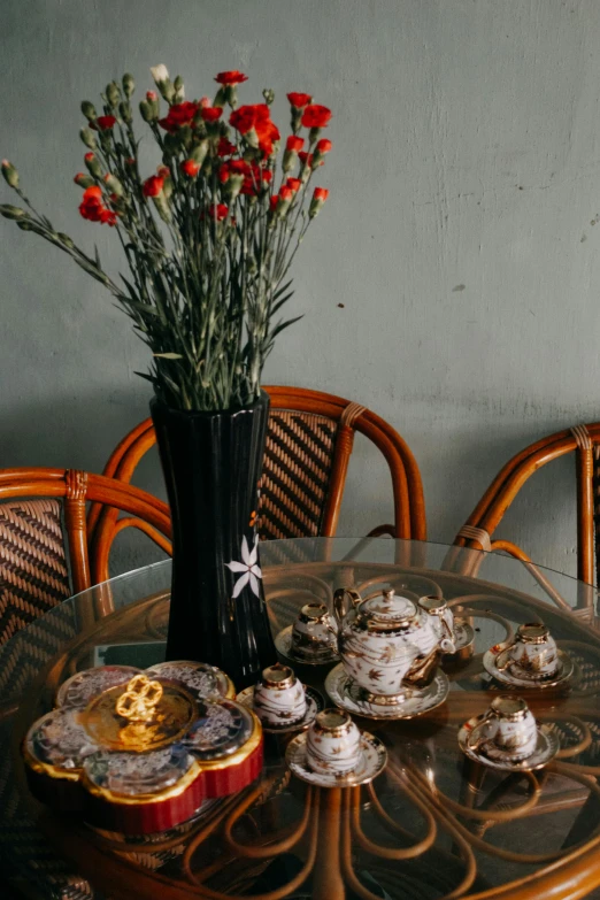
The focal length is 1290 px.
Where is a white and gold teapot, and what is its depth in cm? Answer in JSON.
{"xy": [391, 641], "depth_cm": 135.4}
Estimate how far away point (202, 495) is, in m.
1.38
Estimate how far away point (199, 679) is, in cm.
135.3
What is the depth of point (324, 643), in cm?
153.8
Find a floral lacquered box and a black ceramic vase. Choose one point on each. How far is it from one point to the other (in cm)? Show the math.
Floral lacquered box: at (143, 745), depth ≈ 125.7 cm
Black ceramic vase: at (215, 538), depth ≈ 139.6 cm
Gap across the image ≈ 20.1 cm
Depth gap = 139.6 - 125.7 = 13.9 cm
Straight-line distance = √(gap across the image² + depth gap²) = √(20.1² + 13.9²) = 24.4 cm
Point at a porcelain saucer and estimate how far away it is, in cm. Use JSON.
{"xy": [382, 710], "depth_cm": 139.3}
